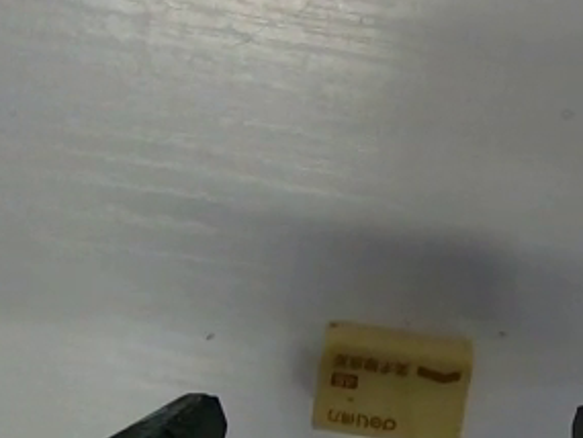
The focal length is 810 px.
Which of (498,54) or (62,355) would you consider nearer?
(498,54)

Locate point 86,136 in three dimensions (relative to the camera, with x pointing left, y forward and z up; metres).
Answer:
(0.042, 0.179, 0.016)

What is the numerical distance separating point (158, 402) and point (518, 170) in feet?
0.316

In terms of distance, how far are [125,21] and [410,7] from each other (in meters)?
0.057

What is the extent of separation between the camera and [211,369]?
18.4 centimetres

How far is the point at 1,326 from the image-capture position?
0.191m

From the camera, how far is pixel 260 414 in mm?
184

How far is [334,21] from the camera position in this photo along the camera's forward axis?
165mm

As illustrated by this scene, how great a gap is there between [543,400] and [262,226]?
73 millimetres

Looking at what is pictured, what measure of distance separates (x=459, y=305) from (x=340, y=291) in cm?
2.6

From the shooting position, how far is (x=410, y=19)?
0.162 m

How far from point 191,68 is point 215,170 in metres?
0.021

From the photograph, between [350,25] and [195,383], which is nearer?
[350,25]

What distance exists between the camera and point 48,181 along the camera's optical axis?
0.183m

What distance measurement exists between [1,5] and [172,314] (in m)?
0.070

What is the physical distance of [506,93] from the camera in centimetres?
16.1

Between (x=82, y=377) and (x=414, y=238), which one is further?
(x=82, y=377)

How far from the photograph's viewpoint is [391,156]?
6.61 inches

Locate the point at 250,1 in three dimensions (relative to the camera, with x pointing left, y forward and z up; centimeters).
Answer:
(0.7, 16.8, 4.2)

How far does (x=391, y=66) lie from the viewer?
16.5 centimetres

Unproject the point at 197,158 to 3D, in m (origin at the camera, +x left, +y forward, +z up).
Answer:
(0.019, 0.176, 0.012)
